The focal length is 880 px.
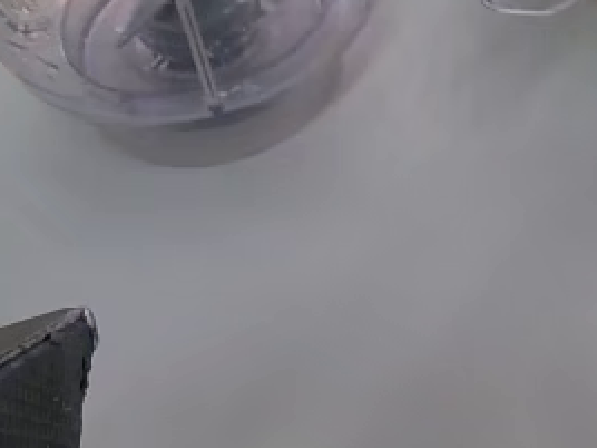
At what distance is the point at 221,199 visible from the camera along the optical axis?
0.219 metres

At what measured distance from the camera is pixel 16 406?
0.077m

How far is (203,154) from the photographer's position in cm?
22.9

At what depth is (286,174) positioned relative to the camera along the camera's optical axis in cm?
22.1

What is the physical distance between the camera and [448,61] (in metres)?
0.238

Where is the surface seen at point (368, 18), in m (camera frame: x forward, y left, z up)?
(0.250, -0.020, 0.057)

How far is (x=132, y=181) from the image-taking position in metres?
0.226

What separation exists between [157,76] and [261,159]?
33mm

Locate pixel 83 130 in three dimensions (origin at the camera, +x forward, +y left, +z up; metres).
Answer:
(0.240, 0.058, 0.025)

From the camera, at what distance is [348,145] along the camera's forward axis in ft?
0.737

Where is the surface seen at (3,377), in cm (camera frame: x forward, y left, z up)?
(7.6, 2.6, -1.3)

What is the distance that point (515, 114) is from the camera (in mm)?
223

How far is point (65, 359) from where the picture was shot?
9.3 cm
